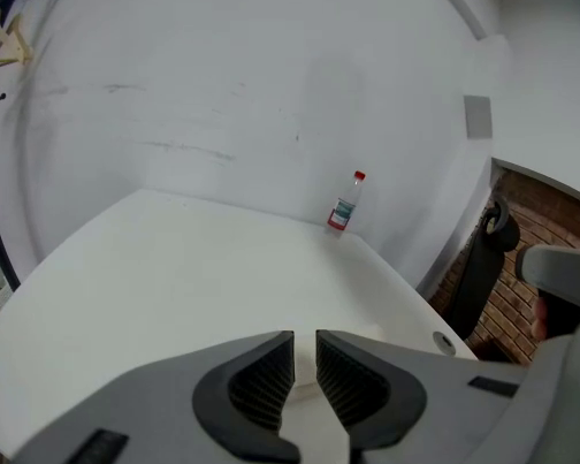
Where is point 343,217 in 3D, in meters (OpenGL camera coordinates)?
(0.172, 0.049, -0.541)

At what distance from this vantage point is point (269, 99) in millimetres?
444

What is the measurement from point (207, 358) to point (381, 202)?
0.782m

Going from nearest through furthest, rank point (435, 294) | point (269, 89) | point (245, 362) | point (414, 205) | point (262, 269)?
point (245, 362), point (262, 269), point (269, 89), point (414, 205), point (435, 294)

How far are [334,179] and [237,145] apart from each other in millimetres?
342

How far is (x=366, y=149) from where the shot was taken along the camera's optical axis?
570 mm

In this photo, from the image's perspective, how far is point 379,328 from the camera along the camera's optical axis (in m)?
0.263

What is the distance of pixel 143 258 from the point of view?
0.812 ft

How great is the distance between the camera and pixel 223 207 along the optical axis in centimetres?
52.0

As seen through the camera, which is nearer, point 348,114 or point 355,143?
point 348,114

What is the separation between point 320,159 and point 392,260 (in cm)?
71.4

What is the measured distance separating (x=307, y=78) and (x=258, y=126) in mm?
213

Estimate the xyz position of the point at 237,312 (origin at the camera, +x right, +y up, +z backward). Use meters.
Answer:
(-0.075, -0.113, -0.228)

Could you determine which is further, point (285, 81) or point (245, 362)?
point (285, 81)

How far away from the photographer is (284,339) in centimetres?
9.1

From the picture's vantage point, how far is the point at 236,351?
0.071 metres

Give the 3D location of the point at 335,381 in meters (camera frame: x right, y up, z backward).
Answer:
(0.024, -0.084, -0.076)

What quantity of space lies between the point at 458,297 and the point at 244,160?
79.8cm

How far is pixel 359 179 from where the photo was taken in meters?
0.511

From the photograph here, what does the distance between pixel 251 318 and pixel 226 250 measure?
0.537 ft

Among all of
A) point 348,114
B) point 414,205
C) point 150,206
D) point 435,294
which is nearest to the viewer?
point 150,206

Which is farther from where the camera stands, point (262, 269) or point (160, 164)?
point (160, 164)

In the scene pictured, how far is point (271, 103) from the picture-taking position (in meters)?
0.449
